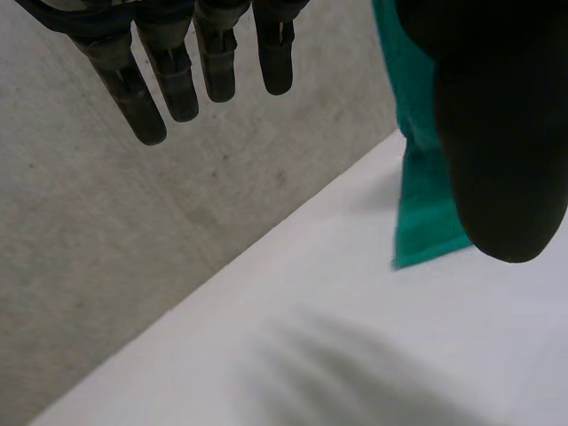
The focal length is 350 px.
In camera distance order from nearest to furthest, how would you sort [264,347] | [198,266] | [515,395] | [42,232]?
[515,395]
[264,347]
[42,232]
[198,266]

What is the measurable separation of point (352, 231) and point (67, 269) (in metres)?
0.447

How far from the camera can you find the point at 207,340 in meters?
0.402

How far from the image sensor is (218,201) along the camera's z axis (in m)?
0.657

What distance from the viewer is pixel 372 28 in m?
0.832

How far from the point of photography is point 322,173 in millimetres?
760

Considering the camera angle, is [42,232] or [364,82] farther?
[364,82]

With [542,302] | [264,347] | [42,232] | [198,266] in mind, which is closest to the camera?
[542,302]

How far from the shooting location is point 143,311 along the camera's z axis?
0.594 metres

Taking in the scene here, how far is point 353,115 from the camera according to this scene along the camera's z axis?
80.2 centimetres

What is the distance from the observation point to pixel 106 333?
0.568 meters

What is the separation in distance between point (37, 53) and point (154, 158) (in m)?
0.230

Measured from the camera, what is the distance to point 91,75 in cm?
56.9

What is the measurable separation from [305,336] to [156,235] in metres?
0.400

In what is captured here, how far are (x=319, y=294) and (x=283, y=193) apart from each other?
1.289ft

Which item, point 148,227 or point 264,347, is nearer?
point 264,347

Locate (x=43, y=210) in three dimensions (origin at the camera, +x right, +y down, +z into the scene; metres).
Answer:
(-0.373, -0.008, 0.535)

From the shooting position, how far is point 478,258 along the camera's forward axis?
0.850 feet

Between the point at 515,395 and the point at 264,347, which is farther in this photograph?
the point at 264,347

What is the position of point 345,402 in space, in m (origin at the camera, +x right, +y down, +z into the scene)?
(0.037, 0.115, 0.213)

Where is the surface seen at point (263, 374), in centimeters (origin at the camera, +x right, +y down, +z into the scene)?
(-1.8, 13.0, 28.4)

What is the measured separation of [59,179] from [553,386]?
630 millimetres

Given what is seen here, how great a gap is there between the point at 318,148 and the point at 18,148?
53.3 cm
